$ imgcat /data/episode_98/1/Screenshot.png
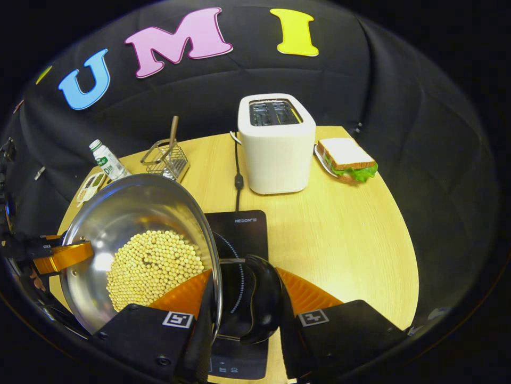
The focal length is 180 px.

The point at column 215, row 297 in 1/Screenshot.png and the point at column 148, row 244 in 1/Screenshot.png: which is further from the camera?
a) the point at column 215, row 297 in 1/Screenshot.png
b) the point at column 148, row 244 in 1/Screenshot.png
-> b
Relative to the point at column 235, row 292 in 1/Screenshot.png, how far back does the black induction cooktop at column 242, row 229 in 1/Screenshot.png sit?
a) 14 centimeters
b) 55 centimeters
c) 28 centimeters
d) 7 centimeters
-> d
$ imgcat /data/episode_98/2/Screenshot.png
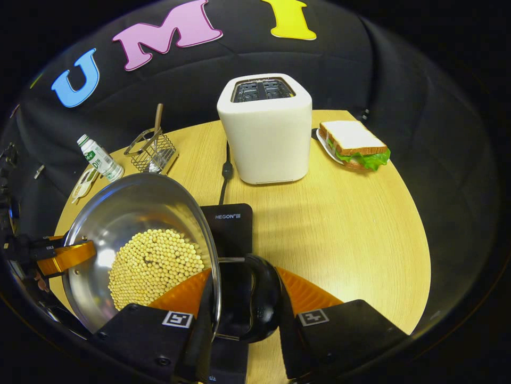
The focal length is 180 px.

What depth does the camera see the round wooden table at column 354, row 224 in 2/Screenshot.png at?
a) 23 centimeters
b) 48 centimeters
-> a
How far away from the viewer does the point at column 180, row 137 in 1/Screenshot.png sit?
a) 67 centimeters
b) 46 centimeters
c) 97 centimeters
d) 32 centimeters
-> a
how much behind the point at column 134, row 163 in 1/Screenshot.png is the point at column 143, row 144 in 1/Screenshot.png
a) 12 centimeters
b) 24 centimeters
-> a
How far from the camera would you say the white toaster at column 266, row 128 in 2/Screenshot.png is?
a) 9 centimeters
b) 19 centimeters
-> b
